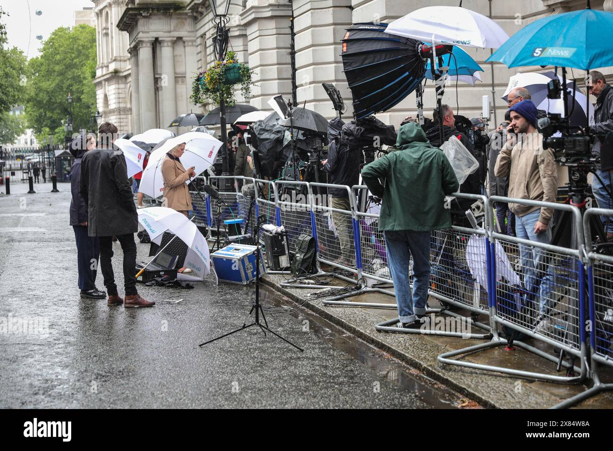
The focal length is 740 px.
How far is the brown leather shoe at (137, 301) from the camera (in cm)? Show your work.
Edges: (123, 302), (154, 302)
Actual span across the line of sight ≈ 38.5 cm
Span in the image = 154 - 123 = 31 px
Depth = focal length · actual span / span in the image = 740 · 38.5 / 31 = 919.0 cm
